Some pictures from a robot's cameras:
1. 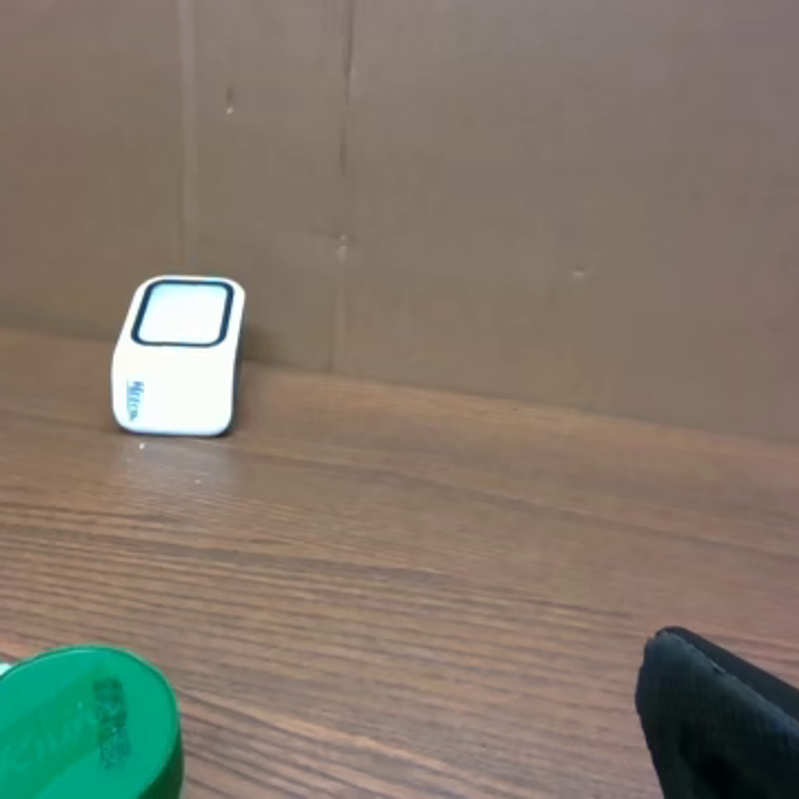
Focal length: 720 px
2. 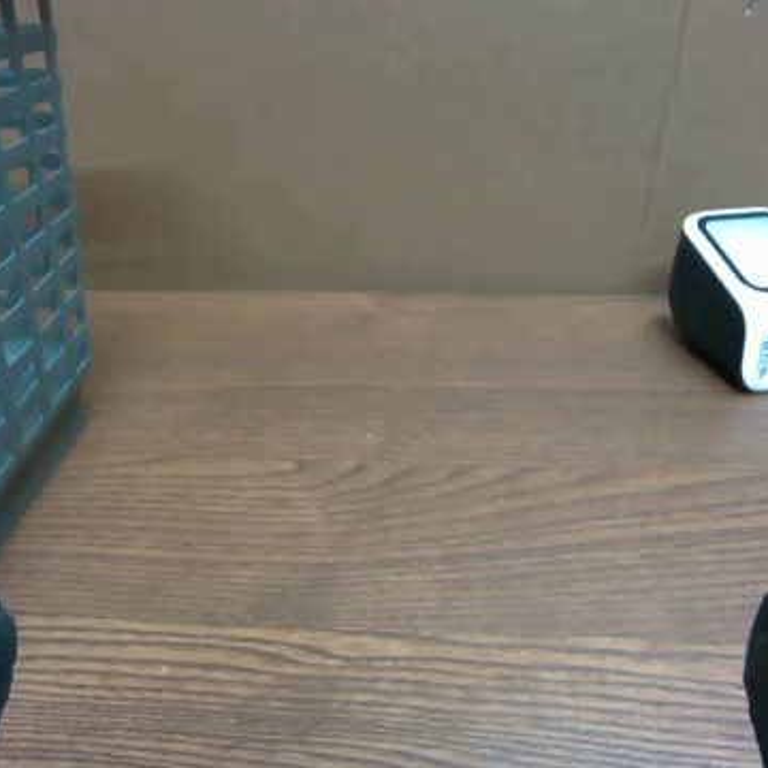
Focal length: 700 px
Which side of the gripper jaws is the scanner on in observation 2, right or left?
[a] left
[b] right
b
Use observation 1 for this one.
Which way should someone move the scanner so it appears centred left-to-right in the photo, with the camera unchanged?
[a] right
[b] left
a
